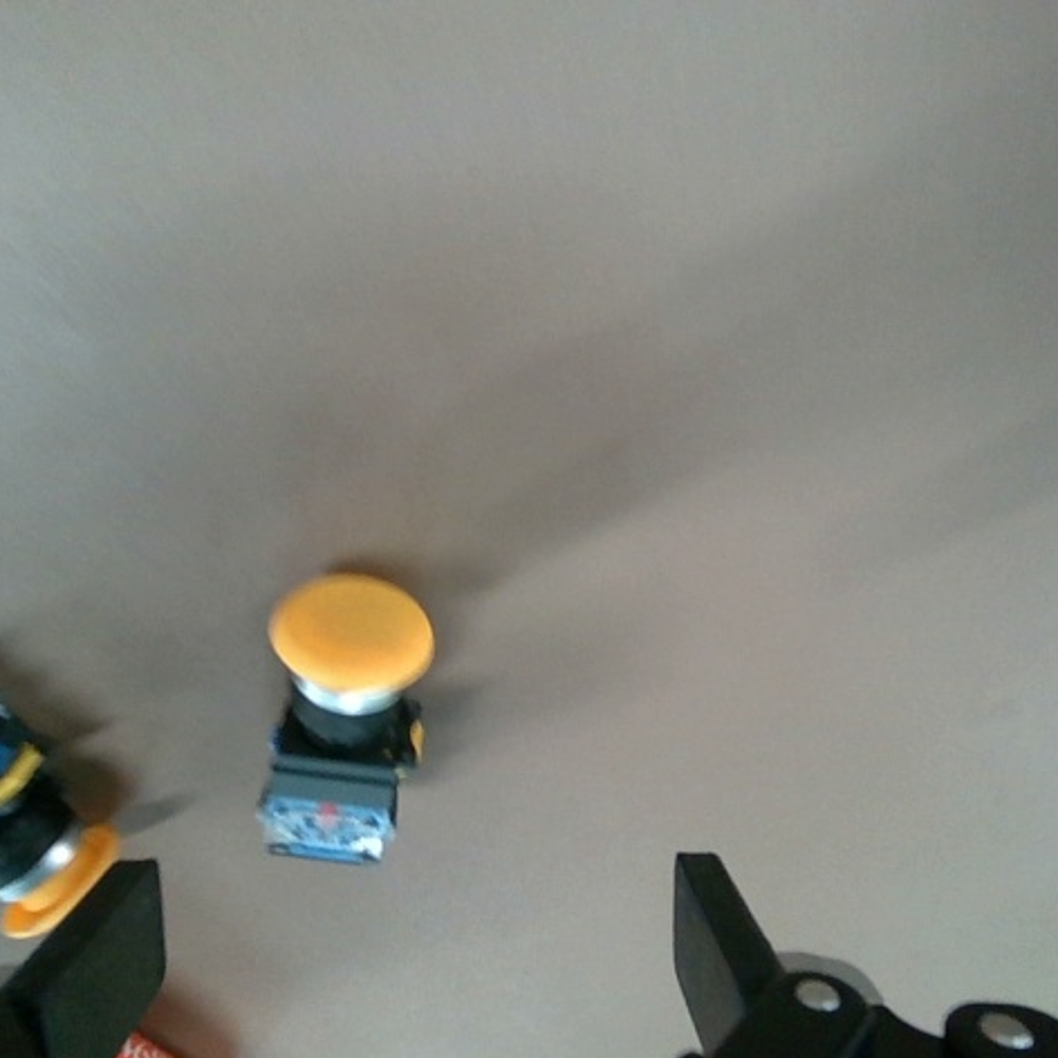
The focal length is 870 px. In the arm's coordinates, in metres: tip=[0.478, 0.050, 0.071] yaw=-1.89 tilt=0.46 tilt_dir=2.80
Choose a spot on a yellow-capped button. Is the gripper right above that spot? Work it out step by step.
Yellow-capped button: at (348, 633)
Going straight down, the gripper lands at: (441, 621)
Error right in the picture ≈ -0.021 m
Error up in the picture ≈ 0.013 m
Picture right, in the arm's axes = (cos(yaw), sin(yaw)) = (cos(-1.89), sin(-1.89)) = (-0.314, -0.949)
Picture up, in the arm's axes = (-sin(yaw), cos(yaw)) = (0.949, -0.314)
Move = error right * picture right + error up * picture up = -0.021 * (-0.314, -0.949) + 0.013 * (0.949, -0.314) = (0.019, 0.016) m
Goal = tip + move = (0.478, 0.050) + (0.019, 0.016) = (0.497, 0.066) m
Length of the move = sqrt(0.019^2 + 0.016^2) = 0.025 m
Lined up (within 0.02 m)? 0.025 >= 0.02, so no
